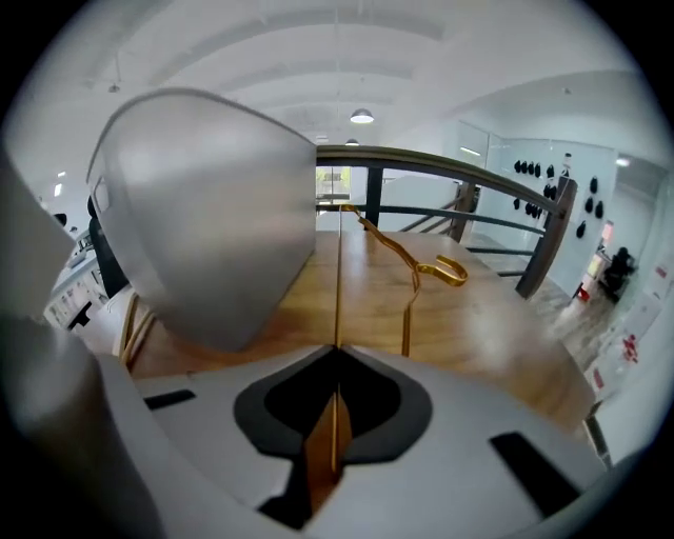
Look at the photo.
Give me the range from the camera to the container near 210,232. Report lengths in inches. 4.0 in from the camera.
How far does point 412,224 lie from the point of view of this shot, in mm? 2098 mm.
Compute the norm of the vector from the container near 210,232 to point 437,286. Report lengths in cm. About 32.9 cm apart.
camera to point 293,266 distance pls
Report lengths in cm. That's 27.0 cm.
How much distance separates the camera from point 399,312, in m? Somewhere near 0.214 m.
